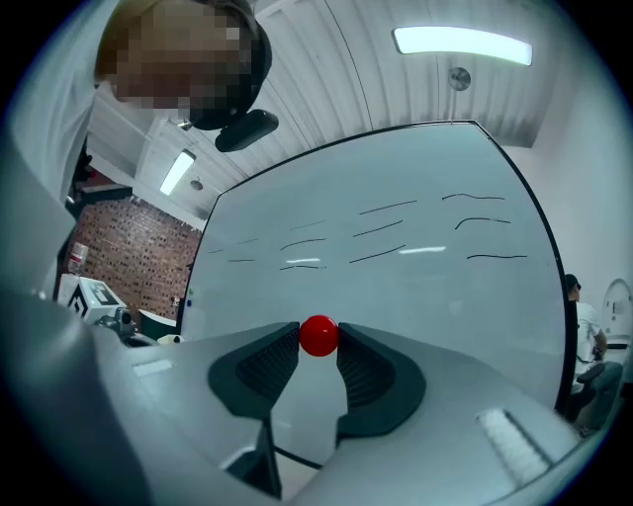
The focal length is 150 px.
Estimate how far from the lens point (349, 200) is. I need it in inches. 12.0
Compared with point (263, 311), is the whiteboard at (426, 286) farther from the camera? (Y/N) N
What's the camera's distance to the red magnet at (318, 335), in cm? 9.6
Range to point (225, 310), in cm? 33.3
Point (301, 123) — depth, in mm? 1194
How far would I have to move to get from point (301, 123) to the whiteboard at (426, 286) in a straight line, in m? 1.670
